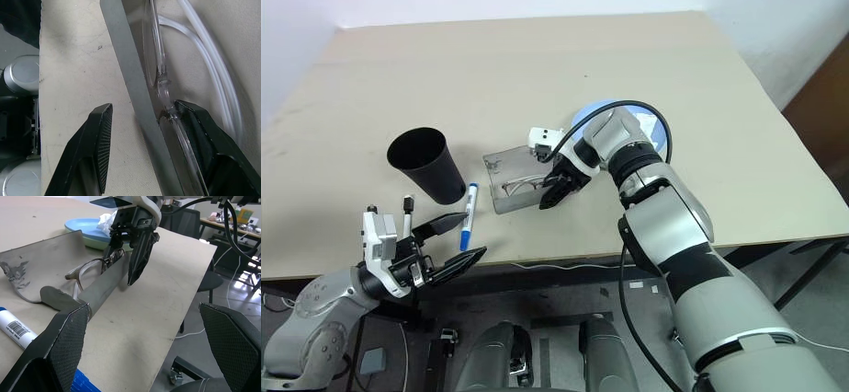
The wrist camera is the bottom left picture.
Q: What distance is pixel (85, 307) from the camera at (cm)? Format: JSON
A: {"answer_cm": 9}
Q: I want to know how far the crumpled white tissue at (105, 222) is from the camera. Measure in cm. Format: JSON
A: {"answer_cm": 37}
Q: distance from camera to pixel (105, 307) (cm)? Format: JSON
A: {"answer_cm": 19}
